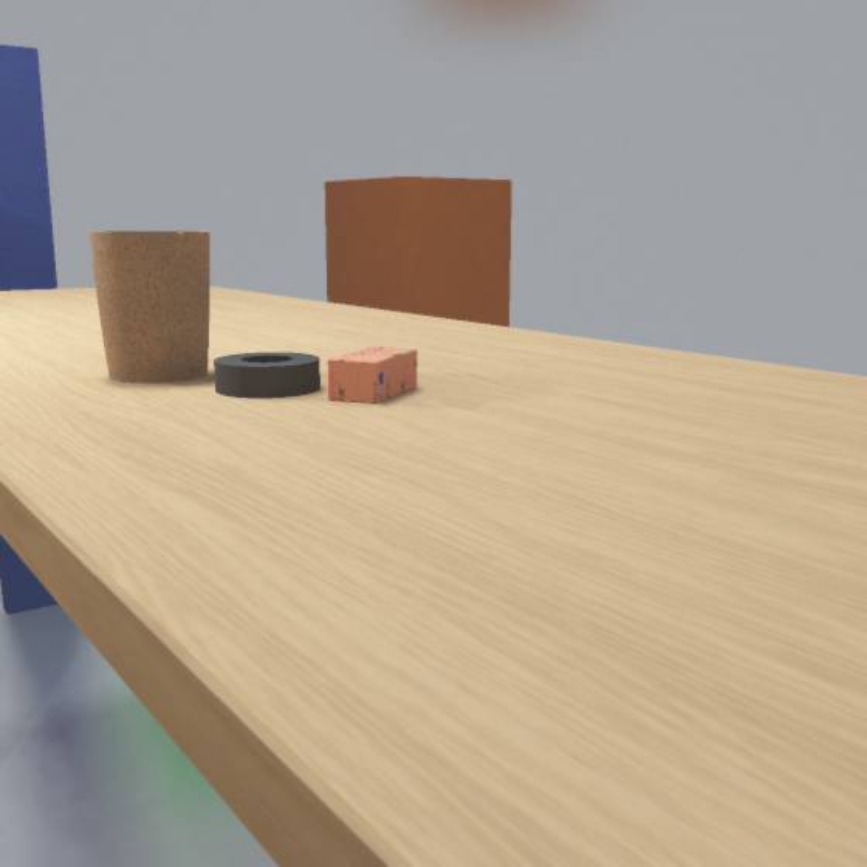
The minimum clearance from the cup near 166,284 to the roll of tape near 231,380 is 1.3 inches.
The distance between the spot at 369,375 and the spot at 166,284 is 6.2 inches.
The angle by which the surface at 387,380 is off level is 90°.
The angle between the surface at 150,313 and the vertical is 4°.
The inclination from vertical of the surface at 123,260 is 2°.
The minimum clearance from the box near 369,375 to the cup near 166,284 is 4.6 inches.
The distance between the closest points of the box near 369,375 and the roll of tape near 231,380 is 0.8 inches.
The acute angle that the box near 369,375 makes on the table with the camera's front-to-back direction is 21°.
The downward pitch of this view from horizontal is 12°.
